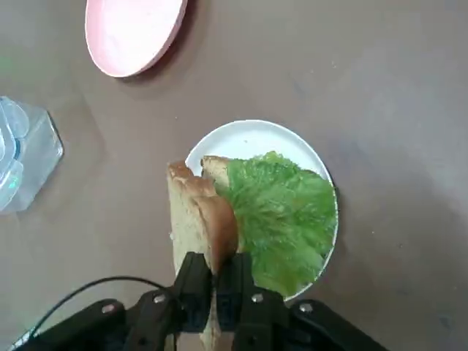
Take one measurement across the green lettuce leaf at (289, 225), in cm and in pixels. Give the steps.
Real size ≈ 12.0 cm
Edges: (261, 156), (313, 280)
Size in the image = √((313 − 261)² + (280 − 156)²) = 134 px
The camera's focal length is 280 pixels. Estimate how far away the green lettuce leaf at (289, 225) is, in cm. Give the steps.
Distance = focal length × real size ÷ size in the image = 280 × 12.0 ÷ 134 = 25.1 cm
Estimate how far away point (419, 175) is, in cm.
22.5
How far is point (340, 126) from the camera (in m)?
0.257
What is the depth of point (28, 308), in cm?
55.8
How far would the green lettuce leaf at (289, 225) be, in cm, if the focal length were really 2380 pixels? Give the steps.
Distance = focal length × real size ÷ size in the image = 2380 × 12.0 ÷ 134 = 213.1 cm
